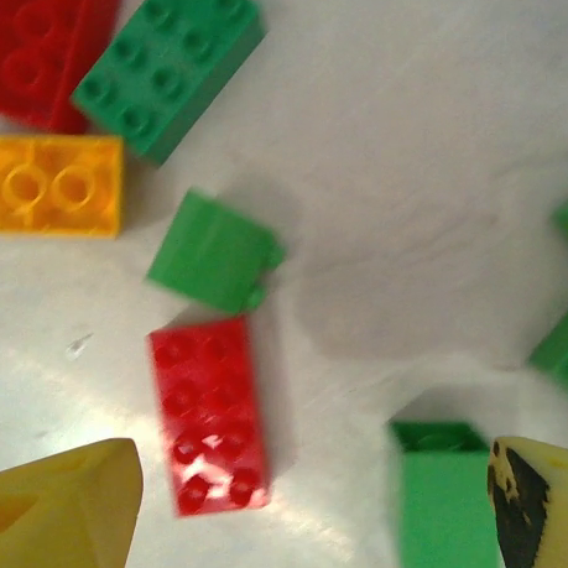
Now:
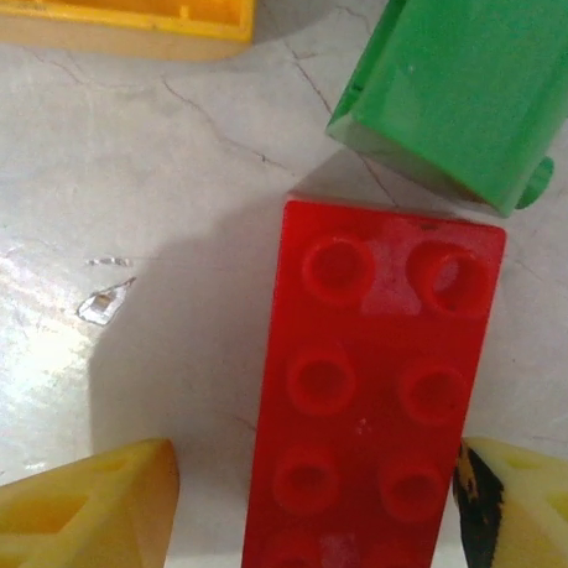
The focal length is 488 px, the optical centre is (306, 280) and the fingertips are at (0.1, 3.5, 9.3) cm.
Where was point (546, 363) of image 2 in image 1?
[296, 371]
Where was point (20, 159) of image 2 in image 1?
[42, 284]
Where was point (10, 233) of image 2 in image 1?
[38, 316]
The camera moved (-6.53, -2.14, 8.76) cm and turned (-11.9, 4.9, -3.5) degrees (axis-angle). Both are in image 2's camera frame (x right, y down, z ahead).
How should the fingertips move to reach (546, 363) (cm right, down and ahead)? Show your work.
Same point in image 1: (296, 371)
Lens distortion: small
Corrected for the turn = (296, 371) rotated by (11.9, -4.9, 3.5) degrees = (252, 267)
Shift in x = 252 - 546 = -294 px
Pixels from centre = 252 - 306 = -54 px
Depth = (focal length * move right - pixels from centre * move ahead) / shift = (488 * (-6.53) - (-54) * 8.76) / (-294) = (-3186.64 - (-473.04)) / (-294) = -2713.6 / (-294) = 9.2 cm
Right of the camera = (x - centre x) * depth / focal length = (546 - 306) * 9.2 / 488 = 4.5 cm
Down from the camera = (y - centre y) * depth / focal length = (363 - 280) * 9.2 / 488 = 1.6 cm
From the fingertips = (right, down, depth) - fingertips = (4.5, 1.6, 9.2) - (0.1, 3.5, 9.3) = (4.4, -1.9, -0.1) cm
Between the fingers? maybe
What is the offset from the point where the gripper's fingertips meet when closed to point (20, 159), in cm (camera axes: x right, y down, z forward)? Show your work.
Same point in image 1: (42, 284)
Lens distortion: small, but there's too little parallax to triangulate reliably
Estimated depth: about 7.8 cm
Right of the camera = (x - centre x) * depth / focal length = (20 - 306) * 7.8 / 488 = -4.6 cm
Down from the camera = (y - centre y) * depth / focal length = (159 - 280) * 7.8 / 488 = -1.9 cm
From the fingertips = (right, down, depth) - fingertips = (-4.6, -1.9, 7.8) - (0.1, 3.5, 9.3) = (-4.7, -5.4, -1.5) cm
Between the fingers? no
